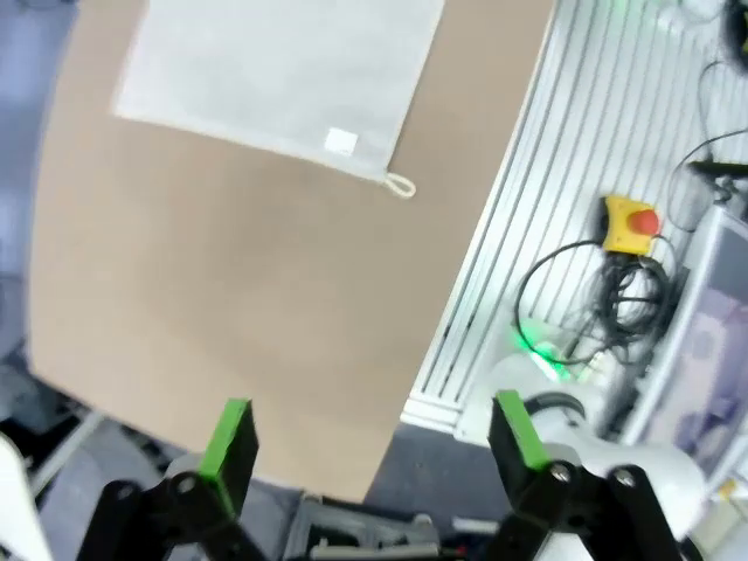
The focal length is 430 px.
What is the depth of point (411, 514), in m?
1.749
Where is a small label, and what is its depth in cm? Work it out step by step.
Location: (341, 140)
Edges: (326, 137), (354, 146)
Span in the image = √((354 - 326)² + (146 - 137)²) = 29 px
True span ≈ 3.2 cm
Distance from the camera = focal length · true span / span in the image = 430 · 3.2 / 29 = 47.4 cm
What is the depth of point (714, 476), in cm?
67.3
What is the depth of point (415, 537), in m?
1.583
